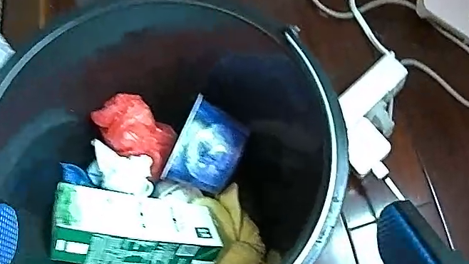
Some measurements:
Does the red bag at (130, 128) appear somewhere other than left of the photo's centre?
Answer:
No
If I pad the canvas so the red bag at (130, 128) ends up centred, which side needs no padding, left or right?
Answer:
Right
